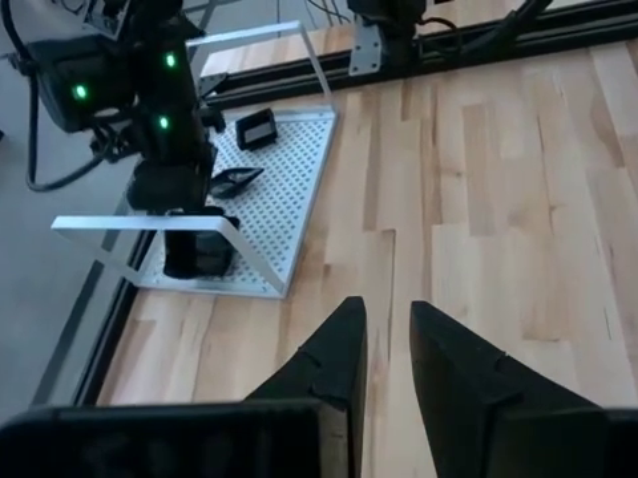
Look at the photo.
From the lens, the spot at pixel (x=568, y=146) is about 50.0 cm away.
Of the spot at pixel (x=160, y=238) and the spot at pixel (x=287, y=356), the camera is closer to the spot at pixel (x=287, y=356).
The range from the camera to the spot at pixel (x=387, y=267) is 49.9 cm.
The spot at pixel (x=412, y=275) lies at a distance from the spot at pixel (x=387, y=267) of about 3.2 cm.
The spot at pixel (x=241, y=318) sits 53.2 cm from the camera.
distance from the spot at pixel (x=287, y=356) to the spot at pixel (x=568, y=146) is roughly 41.7 cm
